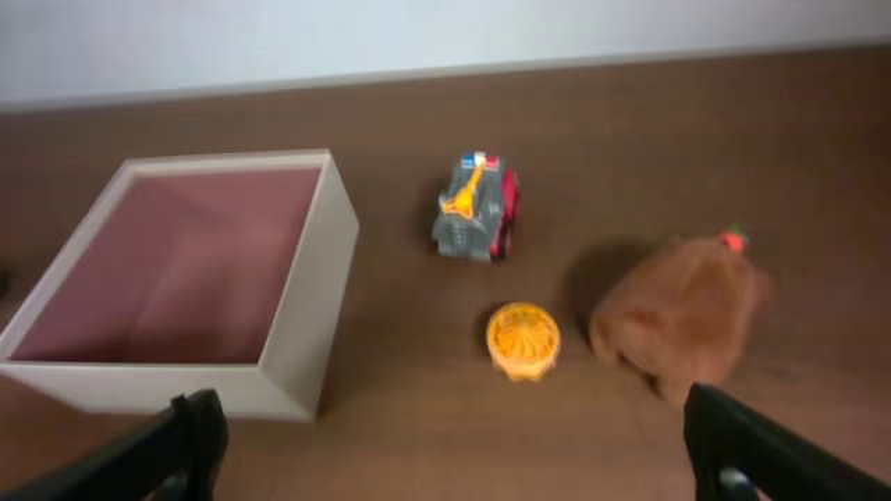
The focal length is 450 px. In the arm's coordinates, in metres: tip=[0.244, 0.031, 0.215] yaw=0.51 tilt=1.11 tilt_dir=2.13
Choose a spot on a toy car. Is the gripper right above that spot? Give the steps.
Toy car: pixel (481, 196)
Spot straight below the gripper: below the image
Offset right in the image ~ 0.013 m
Offset up in the image ~ 0.223 m
Image right, in the arm's axes = (cos(yaw), sin(yaw)) = (cos(0.51), sin(0.51)) = (0.873, 0.488)
Image up, in the arm's axes = (-sin(yaw), cos(yaw)) = (-0.488, 0.873)
Move = offset right * image right + offset up * image up = 0.013 * (0.873, 0.488) + 0.223 * (-0.488, 0.873) = (-0.097, 0.201) m
New position = tip + move = (0.244, 0.031) + (-0.097, 0.201) = (0.147, 0.232) m
Length of the move = sqrt((-0.097)**2 + 0.201**2) = 0.223 m
Lined up (within 0.02 m)? 0.223 >= 0.02, so no
